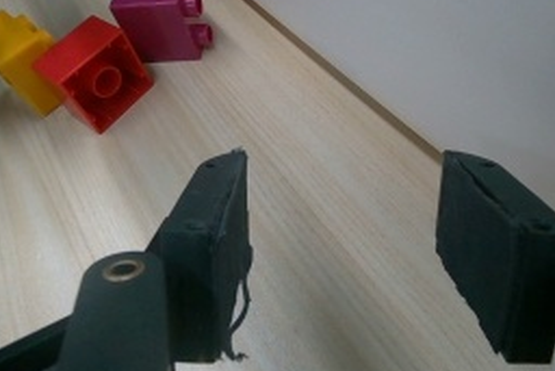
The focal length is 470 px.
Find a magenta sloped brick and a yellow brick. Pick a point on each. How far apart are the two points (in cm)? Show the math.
Magenta sloped brick: pixel (159, 9), depth: about 18.6 cm
Yellow brick: pixel (24, 59), depth: about 18.2 cm
Offset in the image plane: about 5.5 cm
Depth offset = 18.6 - 18.2 = 0.4 cm
Total distance = sqrt(offset in the image plane^2 + depth offset^2) = sqrt(5.5^2 + 0.4^2) = 5.5 cm
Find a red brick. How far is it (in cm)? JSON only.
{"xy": [98, 72], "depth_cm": 17.9}
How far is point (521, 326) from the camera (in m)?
0.07
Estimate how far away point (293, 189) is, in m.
0.17
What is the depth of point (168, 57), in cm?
20.8
